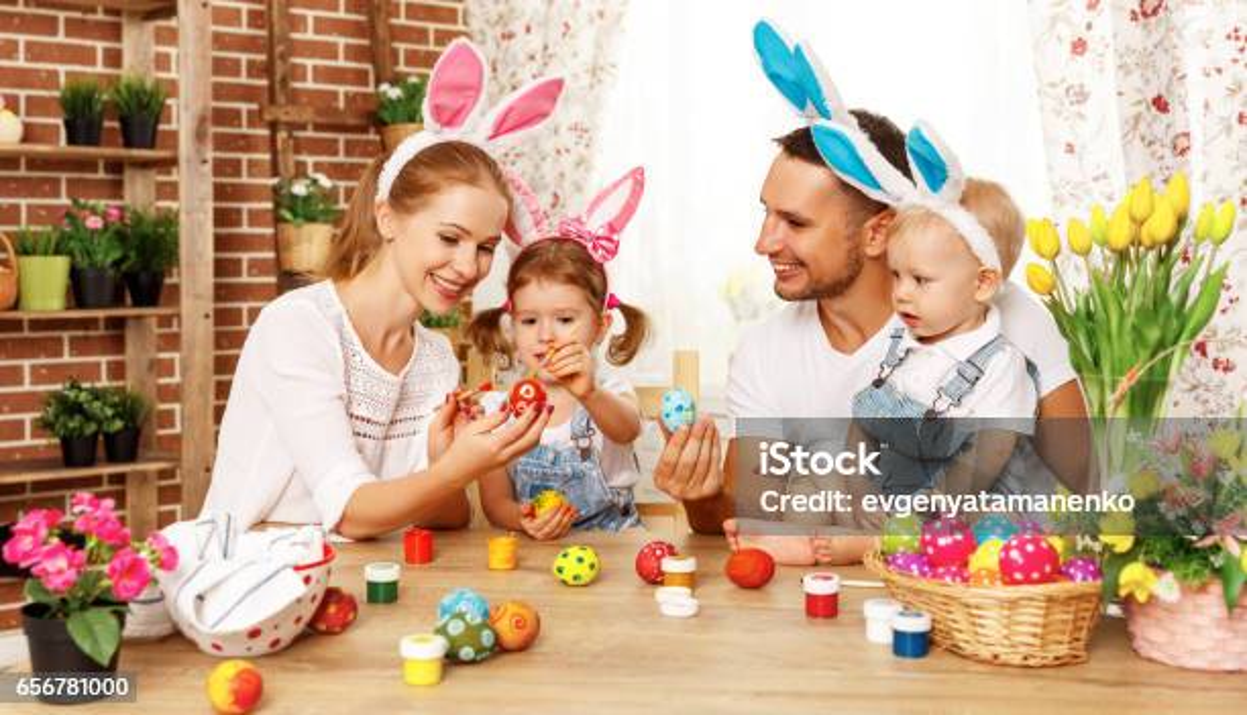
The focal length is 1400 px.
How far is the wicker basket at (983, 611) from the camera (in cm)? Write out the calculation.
Opposite edges: (865, 565), (1101, 595)
Real span ≈ 25.1 cm
Span in the image = √((1101 − 865)² + (595 − 565)²) = 238 px
Distance = focal length × real span ÷ span in the image = 1400 × 25.1 ÷ 238 = 147.6 cm
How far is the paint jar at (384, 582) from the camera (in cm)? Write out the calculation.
Opposite edges: (382, 561), (382, 604)
Real span ≈ 5.5 cm
Span in the image = 604 − 561 = 43 px
Distance = focal length × real span ÷ span in the image = 1400 × 5.5 ÷ 43 = 179.1 cm
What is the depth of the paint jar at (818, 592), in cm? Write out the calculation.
Opposite edges: (821, 571), (821, 618)
Real span ≈ 5.8 cm
Span in the image = 618 − 571 = 47 px
Distance = focal length × real span ÷ span in the image = 1400 × 5.8 ÷ 47 = 172.8 cm
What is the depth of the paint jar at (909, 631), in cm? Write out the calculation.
Opposite edges: (912, 610), (912, 659)
Real span ≈ 5.4 cm
Span in the image = 659 − 610 = 49 px
Distance = focal length × real span ÷ span in the image = 1400 × 5.4 ÷ 49 = 154.3 cm
